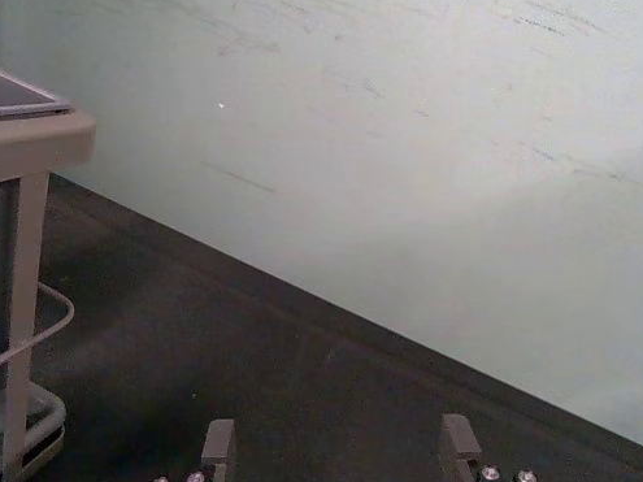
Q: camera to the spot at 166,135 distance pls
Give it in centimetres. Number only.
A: 76.7
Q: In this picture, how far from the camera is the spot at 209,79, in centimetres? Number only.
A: 71.6
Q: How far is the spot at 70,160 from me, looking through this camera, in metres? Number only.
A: 0.156
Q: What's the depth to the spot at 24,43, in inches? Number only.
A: 30.7
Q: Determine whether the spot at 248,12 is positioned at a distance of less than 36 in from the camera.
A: Yes.
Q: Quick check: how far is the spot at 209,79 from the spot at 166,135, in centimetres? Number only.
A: 11.4
